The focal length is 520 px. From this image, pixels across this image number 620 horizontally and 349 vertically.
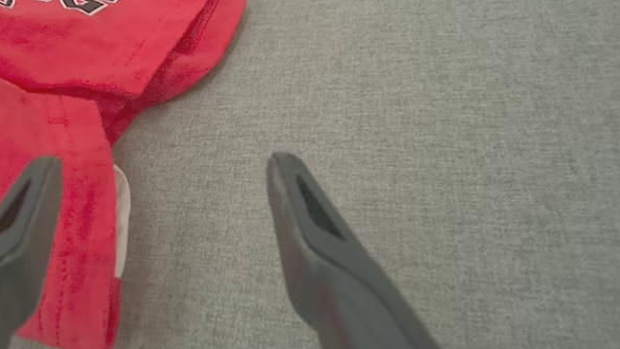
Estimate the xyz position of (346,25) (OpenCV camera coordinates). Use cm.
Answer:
(1.5, -6.0, 21.5)

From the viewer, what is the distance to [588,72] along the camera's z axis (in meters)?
0.183

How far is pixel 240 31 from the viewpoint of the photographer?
222mm

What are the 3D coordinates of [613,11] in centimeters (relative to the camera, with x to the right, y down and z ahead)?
(10.3, -5.7, 20.1)

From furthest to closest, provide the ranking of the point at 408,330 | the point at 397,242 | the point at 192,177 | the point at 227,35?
the point at 227,35 → the point at 192,177 → the point at 397,242 → the point at 408,330

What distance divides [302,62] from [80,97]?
0.085 metres

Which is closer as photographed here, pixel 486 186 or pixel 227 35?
pixel 486 186

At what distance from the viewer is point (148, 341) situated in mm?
142

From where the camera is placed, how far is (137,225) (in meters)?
0.164

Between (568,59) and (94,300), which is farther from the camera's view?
(568,59)

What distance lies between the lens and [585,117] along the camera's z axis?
171 millimetres

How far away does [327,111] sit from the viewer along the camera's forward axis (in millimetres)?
185

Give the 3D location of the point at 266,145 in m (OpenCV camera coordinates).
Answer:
(-0.014, -0.010, 0.178)

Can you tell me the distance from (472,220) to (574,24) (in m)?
0.091

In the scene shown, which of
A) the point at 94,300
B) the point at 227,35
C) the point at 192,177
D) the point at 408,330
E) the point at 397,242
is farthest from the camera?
the point at 227,35

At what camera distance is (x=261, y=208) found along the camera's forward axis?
0.534ft

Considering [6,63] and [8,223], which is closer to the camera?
[8,223]

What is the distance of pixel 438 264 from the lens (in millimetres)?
148

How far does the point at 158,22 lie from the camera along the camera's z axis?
0.195m

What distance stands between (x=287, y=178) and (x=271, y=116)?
0.091 m

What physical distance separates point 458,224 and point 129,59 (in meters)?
0.120

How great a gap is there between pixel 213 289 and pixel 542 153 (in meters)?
0.100

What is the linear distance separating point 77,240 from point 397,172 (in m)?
0.094
